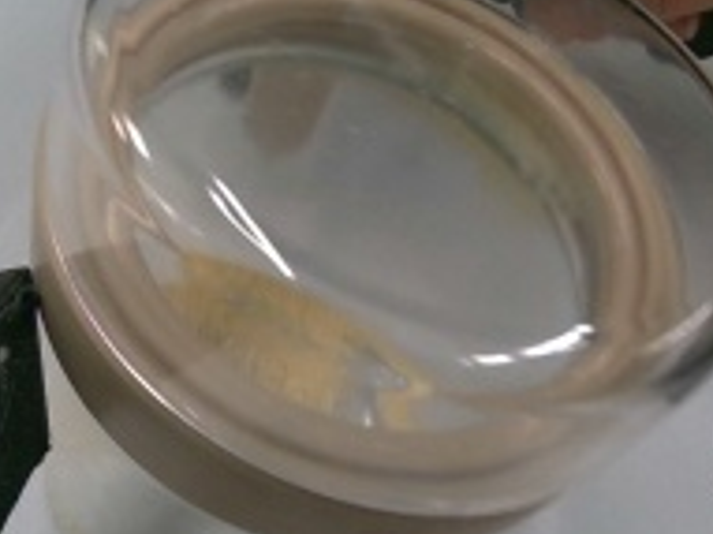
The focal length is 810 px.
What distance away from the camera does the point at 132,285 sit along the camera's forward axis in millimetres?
83

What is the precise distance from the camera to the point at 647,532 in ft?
0.627

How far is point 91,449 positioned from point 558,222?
107mm

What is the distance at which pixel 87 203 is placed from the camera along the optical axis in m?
0.083

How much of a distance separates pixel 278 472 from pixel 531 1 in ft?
0.250

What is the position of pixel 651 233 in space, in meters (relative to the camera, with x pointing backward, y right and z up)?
(-0.099, 0.035, 0.004)

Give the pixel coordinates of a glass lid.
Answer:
(390, 207)

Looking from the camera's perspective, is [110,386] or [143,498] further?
[143,498]

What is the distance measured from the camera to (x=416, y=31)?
0.104 m

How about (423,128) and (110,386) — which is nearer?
(110,386)

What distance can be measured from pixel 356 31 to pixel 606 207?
0.038m

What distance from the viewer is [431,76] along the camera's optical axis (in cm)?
10.8

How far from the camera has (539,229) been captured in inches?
3.99

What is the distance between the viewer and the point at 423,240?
0.098 meters

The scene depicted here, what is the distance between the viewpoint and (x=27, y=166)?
192mm

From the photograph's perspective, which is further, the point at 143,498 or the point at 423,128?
the point at 143,498

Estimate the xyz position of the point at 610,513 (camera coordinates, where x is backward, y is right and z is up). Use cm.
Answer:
(-19.1, 5.9, -5.8)

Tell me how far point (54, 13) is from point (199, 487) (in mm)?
178
